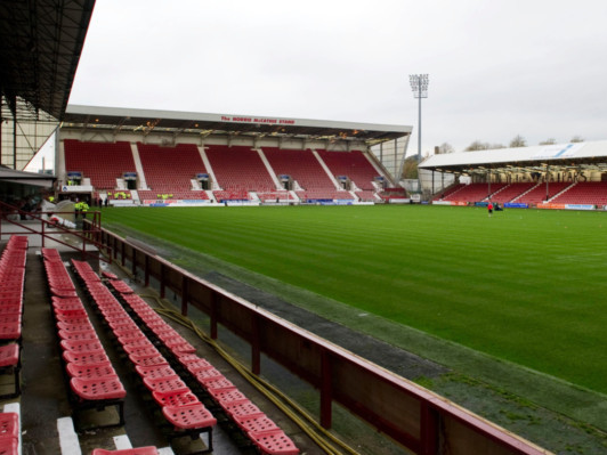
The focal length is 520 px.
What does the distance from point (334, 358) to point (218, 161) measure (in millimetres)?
66235

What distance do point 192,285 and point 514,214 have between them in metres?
36.8

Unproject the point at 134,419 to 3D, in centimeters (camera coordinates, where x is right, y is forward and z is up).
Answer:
(-159, 485, -180)

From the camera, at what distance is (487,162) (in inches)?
2326

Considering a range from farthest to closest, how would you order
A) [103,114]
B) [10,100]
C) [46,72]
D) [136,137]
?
[136,137], [103,114], [10,100], [46,72]

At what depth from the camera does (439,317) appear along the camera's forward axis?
928cm

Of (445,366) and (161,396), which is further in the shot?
(445,366)

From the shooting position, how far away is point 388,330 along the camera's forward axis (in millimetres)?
8492

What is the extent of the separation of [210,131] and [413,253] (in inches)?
2201

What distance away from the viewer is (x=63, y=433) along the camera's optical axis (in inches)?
170

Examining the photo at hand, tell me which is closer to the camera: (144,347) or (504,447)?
(504,447)

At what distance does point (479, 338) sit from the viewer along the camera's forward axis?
8094 millimetres

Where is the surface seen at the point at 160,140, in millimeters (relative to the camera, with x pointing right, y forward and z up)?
(-19245, 69483, 11654)

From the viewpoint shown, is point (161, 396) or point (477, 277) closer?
point (161, 396)

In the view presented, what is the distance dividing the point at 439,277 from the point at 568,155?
4441 cm

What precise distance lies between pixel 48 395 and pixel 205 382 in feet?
5.21

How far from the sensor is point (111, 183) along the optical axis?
59123 mm

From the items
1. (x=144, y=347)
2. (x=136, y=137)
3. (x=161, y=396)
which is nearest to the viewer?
(x=161, y=396)

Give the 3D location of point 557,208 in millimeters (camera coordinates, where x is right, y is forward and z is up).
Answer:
(26130, 52981, 1996)

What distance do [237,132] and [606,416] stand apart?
6922 cm

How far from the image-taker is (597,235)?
2371 centimetres

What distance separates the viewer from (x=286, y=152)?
76.1 metres

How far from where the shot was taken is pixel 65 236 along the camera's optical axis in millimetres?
18673
